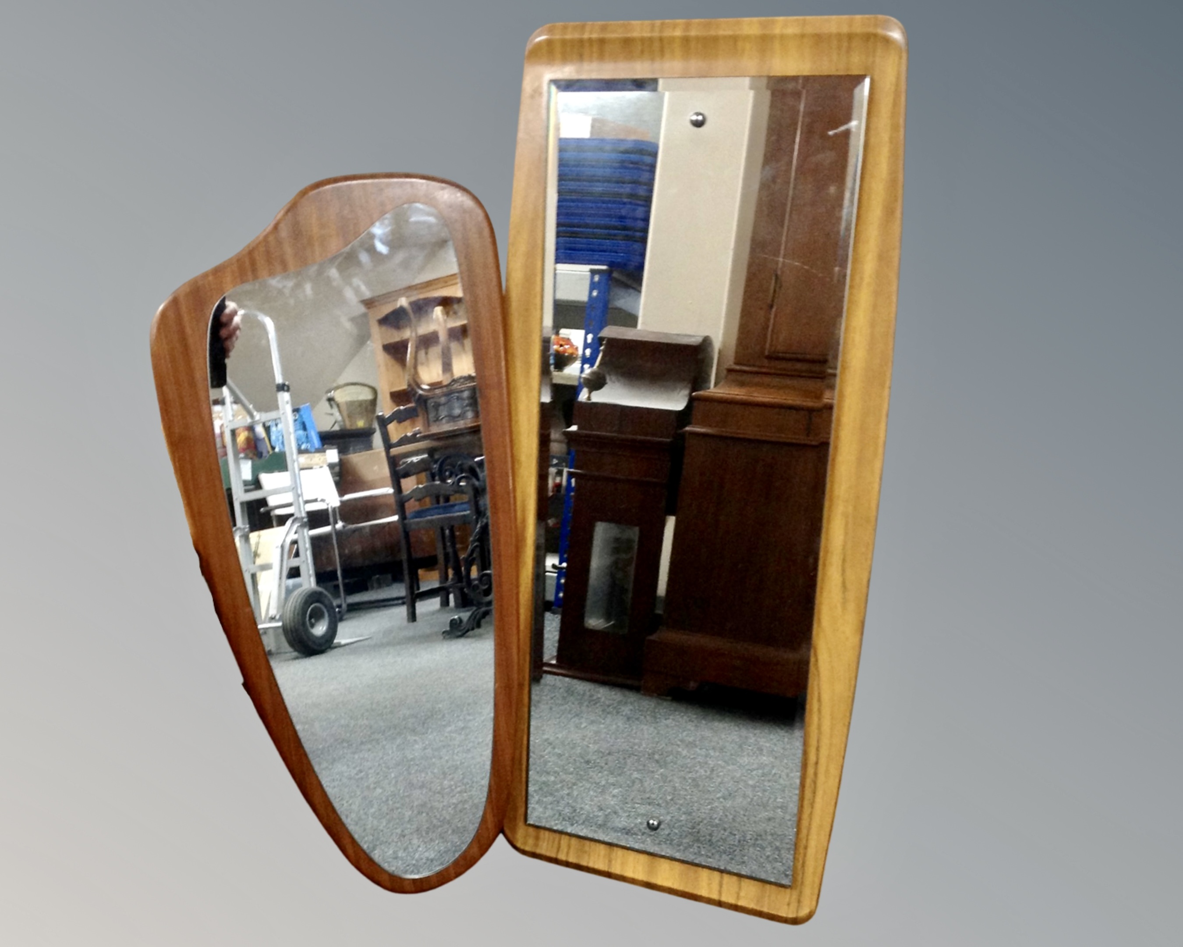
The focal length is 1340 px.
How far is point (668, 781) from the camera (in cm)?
137.1
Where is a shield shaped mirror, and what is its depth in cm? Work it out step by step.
Pixel: (360, 507)
Edges: (318, 187), (401, 885)
Span in the image = √((401 - 318)² + (885 - 187)²) = 703 px
Real span ≈ 69.3 cm
Depth = focal length · real span / span in the image = 1340 · 69.3 / 703 = 132.1 cm
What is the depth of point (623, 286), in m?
1.302
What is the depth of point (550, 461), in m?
1.364
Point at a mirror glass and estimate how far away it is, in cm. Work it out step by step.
Pixel: (686, 455)
Edges: (663, 851), (710, 82)
Span in the image = √((710 - 663)² + (851 - 82)²) = 770 px
Real span ≈ 75.6 cm
Depth = focal length · real span / span in the image = 1340 · 75.6 / 770 = 131.6 cm
